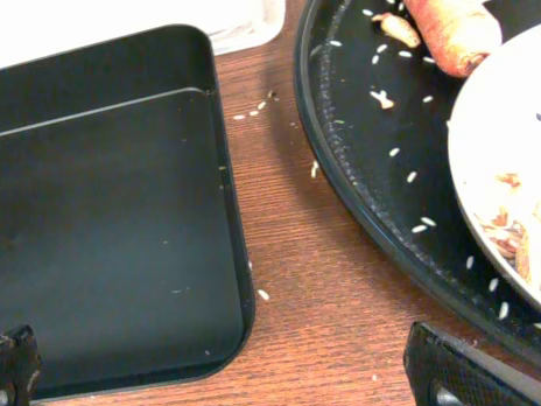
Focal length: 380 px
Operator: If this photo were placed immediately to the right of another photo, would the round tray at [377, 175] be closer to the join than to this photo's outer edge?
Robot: no
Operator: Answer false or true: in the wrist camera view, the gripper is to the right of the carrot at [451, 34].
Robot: false
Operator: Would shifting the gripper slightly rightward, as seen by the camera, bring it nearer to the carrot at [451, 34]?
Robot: yes
